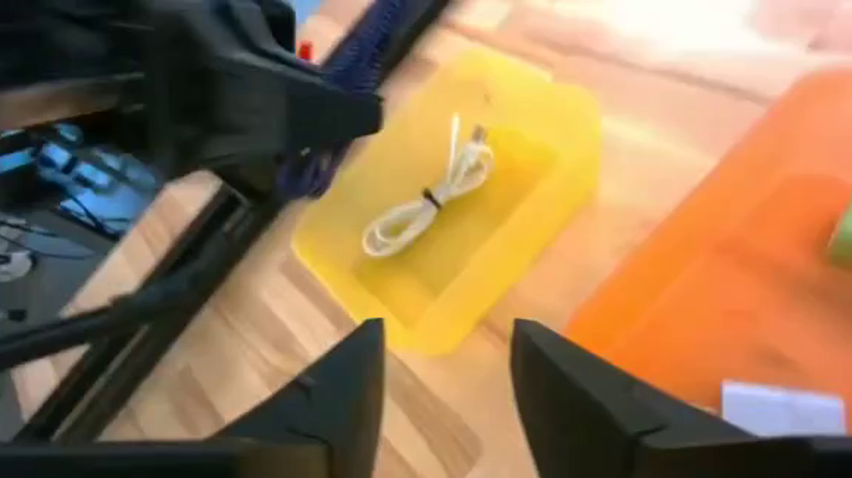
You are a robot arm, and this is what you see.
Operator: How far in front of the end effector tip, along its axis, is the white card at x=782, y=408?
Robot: 7.3 cm more.
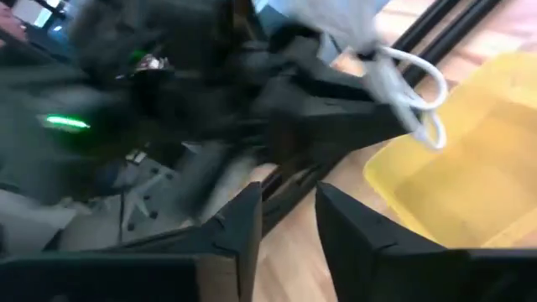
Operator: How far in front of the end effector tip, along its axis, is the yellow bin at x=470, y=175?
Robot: 17.1 cm more.
